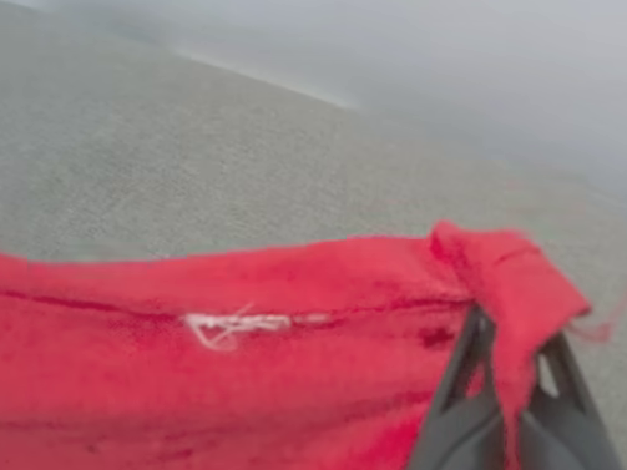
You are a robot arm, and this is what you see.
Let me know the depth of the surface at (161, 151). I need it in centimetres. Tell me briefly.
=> The distance between the lens and the surface at (161, 151) is 47.6 cm.
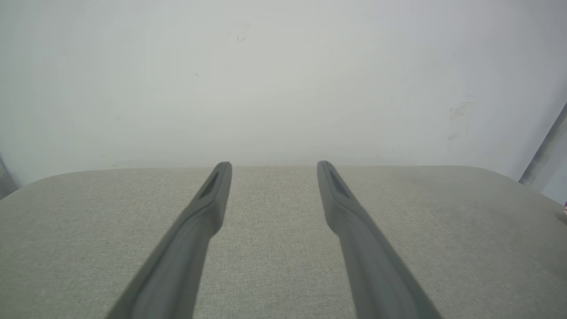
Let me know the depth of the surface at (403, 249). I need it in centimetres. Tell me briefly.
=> The distance between the lens and the surface at (403, 249) is 27.5 cm.
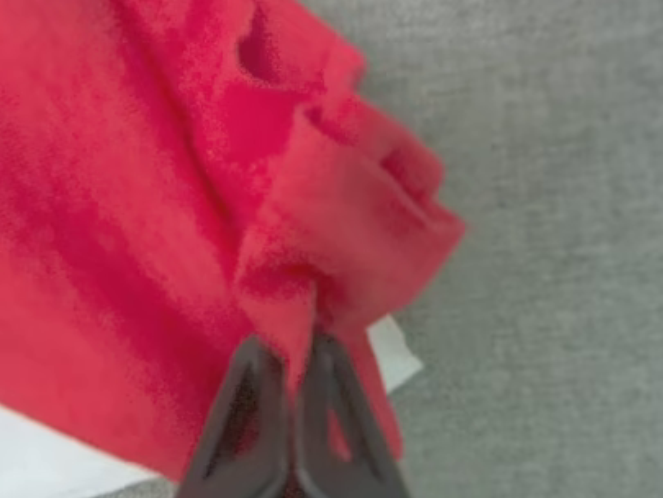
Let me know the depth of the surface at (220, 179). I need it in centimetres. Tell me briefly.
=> The distance between the lens and the surface at (220, 179) is 12.6 cm.
